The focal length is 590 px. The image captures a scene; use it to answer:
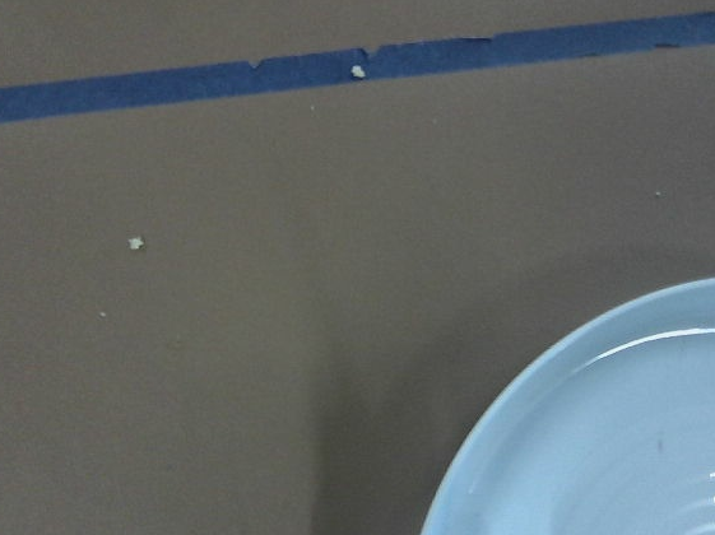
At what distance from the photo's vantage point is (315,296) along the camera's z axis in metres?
0.162

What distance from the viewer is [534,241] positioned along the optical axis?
0.166 m

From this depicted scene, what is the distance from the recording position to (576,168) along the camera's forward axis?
0.168 meters

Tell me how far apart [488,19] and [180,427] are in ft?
0.466

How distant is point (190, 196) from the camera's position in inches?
6.39

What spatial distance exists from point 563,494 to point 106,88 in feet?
0.538

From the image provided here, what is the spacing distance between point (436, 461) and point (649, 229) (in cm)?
8.9

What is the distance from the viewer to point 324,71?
16.6 cm

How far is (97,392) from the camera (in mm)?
157

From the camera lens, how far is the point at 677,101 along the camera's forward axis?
17.1 centimetres

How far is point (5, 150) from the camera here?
6.33 inches

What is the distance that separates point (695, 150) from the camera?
17.0 cm

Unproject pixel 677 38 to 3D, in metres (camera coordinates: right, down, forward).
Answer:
(0.094, -0.067, 0.172)

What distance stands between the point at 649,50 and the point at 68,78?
16.4cm

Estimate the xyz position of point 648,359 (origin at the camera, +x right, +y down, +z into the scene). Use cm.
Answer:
(7.8, 2.5, 15.7)

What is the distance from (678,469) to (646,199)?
0.075 metres

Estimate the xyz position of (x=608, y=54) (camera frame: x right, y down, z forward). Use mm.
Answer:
(73, -62, 171)

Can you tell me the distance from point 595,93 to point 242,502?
0.151 metres
